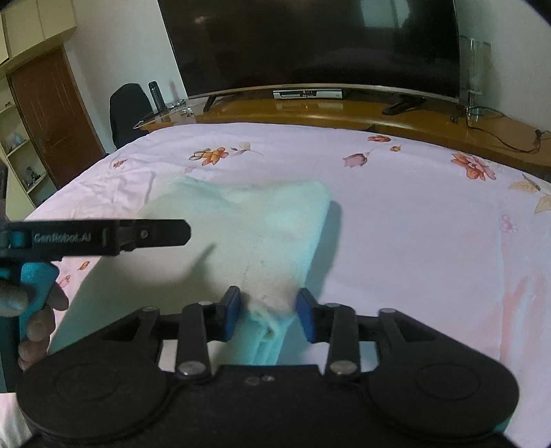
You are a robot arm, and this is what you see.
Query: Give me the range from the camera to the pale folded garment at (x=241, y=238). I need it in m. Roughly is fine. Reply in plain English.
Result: Around 0.19 m.
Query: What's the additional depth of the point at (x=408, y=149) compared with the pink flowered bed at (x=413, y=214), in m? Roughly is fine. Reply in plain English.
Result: My estimate is 0.09 m.
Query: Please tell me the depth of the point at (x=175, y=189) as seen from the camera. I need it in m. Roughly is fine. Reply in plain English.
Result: I'd say 0.28 m.
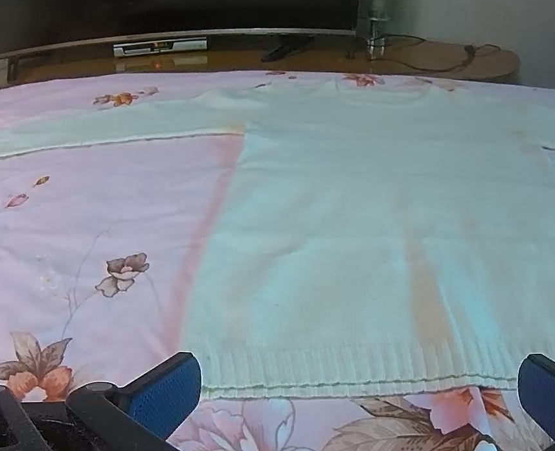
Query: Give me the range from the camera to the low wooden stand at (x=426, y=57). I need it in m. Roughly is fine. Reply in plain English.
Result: Around 1.20 m.
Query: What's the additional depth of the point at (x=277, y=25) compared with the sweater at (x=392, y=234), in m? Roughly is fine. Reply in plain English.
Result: My estimate is 0.79 m.
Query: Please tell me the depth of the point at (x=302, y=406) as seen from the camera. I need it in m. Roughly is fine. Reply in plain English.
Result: I'd say 0.27 m.
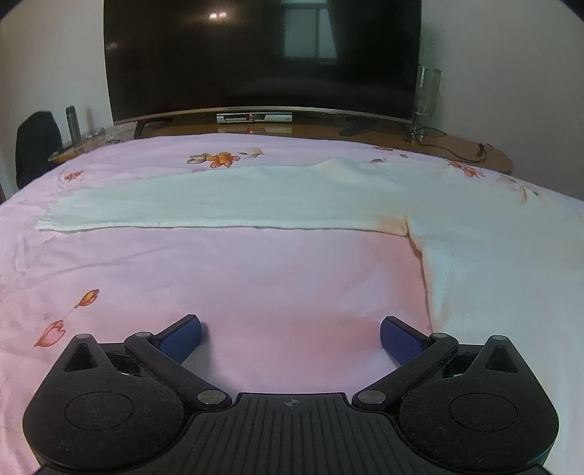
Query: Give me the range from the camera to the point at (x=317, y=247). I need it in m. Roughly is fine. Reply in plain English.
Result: Around 0.20 m.
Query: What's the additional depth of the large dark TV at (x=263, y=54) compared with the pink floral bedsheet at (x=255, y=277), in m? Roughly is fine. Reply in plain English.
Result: My estimate is 0.53 m.
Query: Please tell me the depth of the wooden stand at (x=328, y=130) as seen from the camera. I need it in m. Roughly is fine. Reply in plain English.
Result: I'd say 0.80 m.
